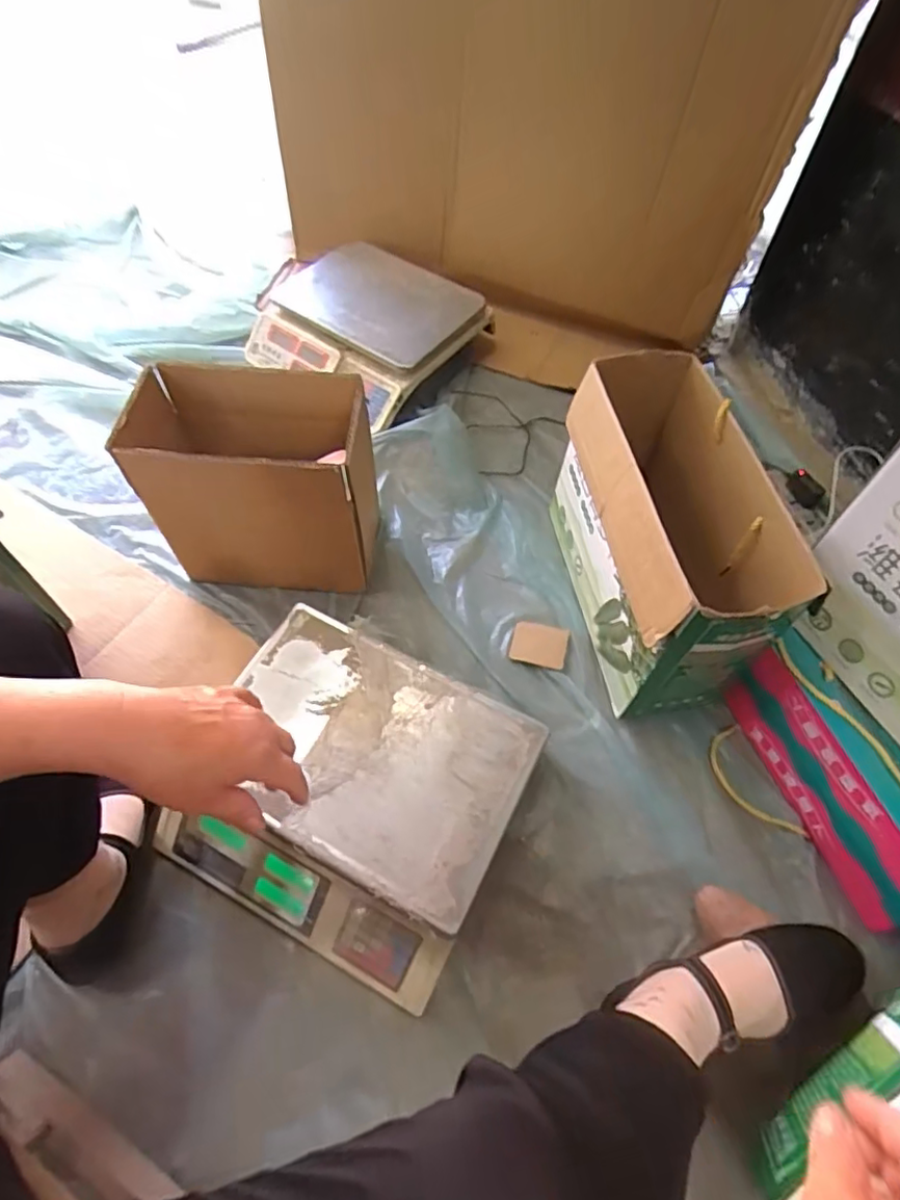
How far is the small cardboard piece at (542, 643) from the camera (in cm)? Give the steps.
Opposite edges: (510, 638), (567, 652)
Real span ≈ 8.0 cm
Apparent span = √((567 - 510)² + (652 - 638)²) = 59 px
Focal length ≈ 620 px
Depth = focal length · real span / apparent span = 620 · 8.0 / 59 = 84.1 cm
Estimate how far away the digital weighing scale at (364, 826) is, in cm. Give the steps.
Opposite edges: (162, 815), (447, 958)
Real span ≈ 34.7 cm
Apparent span = √((447 - 162)² + (958 - 815)²) = 319 px
Depth = focal length · real span / apparent span = 620 · 34.7 / 319 = 67.4 cm
